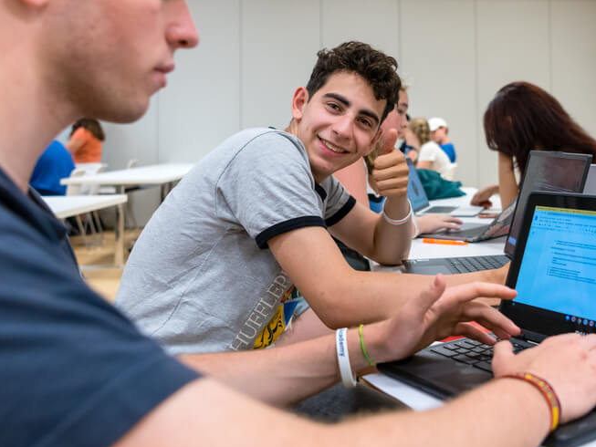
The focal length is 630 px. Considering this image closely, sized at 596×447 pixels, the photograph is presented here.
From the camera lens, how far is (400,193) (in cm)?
178

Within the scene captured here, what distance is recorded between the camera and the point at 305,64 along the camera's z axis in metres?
6.95

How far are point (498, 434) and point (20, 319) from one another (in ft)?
1.36

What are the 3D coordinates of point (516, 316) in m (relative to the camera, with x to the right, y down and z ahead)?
(0.35, 0.15, 1.01)

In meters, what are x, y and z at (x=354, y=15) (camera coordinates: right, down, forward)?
(0.62, -2.26, 6.87)

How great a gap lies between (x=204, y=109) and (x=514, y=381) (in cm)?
658

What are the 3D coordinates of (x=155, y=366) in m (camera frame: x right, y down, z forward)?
(-0.09, 0.09, 0.42)

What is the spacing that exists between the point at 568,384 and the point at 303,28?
21.6 feet

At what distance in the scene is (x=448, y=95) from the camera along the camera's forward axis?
704 cm

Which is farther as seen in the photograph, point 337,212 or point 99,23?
point 337,212

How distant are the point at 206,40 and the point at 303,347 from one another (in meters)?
6.32

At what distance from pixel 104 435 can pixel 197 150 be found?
6773 millimetres

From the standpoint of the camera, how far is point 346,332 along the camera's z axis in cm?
98

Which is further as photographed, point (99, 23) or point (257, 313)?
point (257, 313)

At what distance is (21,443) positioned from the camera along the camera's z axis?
1.24 ft

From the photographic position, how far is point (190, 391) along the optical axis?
1.41 ft

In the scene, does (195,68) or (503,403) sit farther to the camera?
(195,68)

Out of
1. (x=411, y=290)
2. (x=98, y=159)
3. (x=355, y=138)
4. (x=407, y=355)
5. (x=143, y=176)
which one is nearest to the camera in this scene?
(x=407, y=355)

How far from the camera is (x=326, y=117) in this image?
5.21 feet

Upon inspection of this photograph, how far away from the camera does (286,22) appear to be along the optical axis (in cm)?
684

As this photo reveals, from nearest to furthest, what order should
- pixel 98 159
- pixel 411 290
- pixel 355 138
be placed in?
pixel 411 290
pixel 355 138
pixel 98 159

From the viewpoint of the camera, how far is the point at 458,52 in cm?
701

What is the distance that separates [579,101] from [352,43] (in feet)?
21.0
